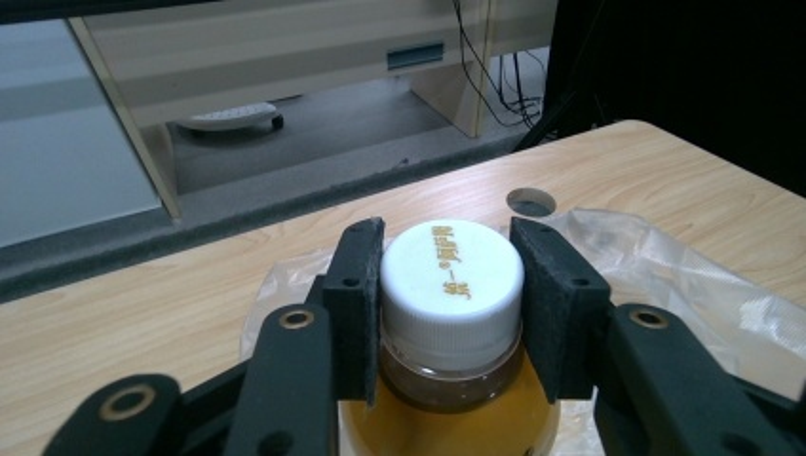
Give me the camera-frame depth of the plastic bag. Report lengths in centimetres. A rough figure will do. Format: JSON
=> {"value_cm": 23}
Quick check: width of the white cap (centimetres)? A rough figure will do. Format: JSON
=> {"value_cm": 3}
